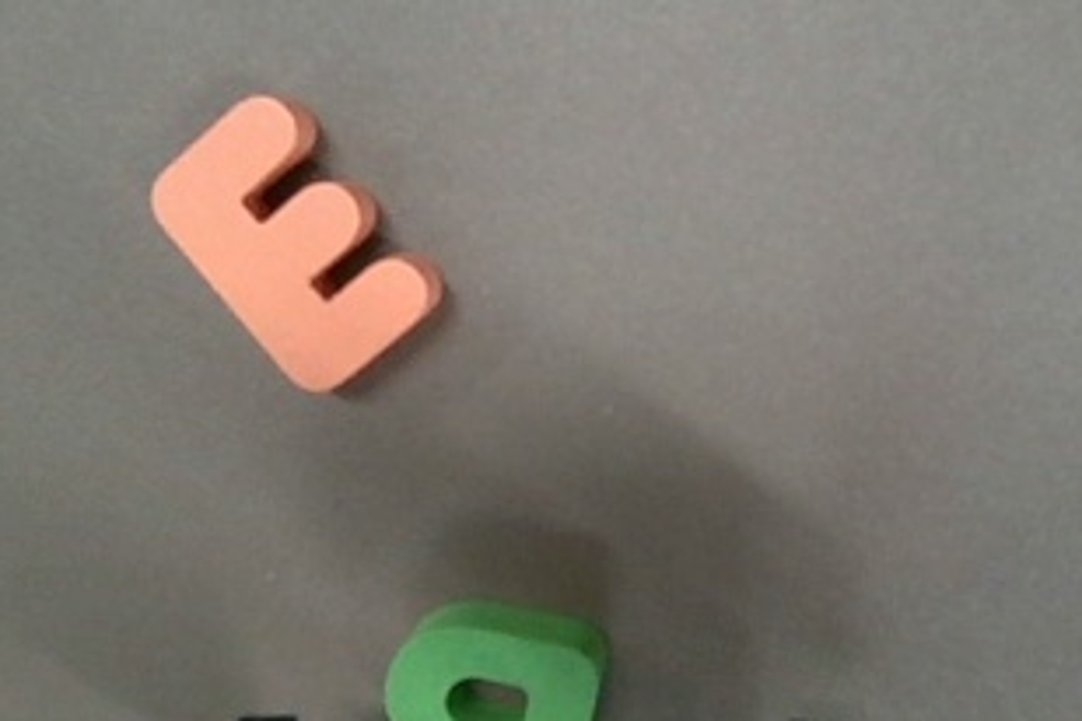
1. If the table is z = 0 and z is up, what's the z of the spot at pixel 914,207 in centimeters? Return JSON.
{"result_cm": 0.0}
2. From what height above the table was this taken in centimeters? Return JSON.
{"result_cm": 15.6}
